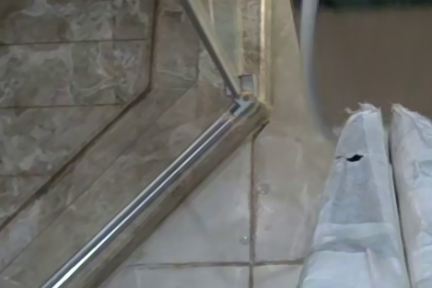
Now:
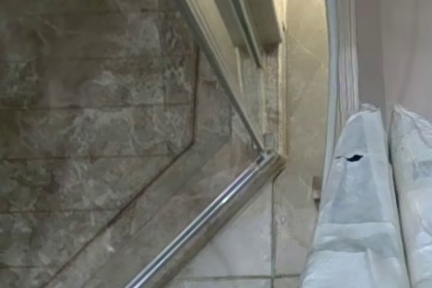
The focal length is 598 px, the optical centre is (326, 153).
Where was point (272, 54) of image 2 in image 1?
out of view
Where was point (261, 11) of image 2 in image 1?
out of view
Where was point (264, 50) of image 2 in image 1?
out of view
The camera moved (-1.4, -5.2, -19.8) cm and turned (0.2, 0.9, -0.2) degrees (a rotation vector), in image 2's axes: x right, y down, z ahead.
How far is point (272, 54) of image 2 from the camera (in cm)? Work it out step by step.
Same point in image 1: out of view, so can't triangulate
Depth by eye ≈ 85.6 cm
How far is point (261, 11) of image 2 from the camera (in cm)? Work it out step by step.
Same point in image 1: out of view, so can't triangulate
Depth by eye ≈ 76.8 cm
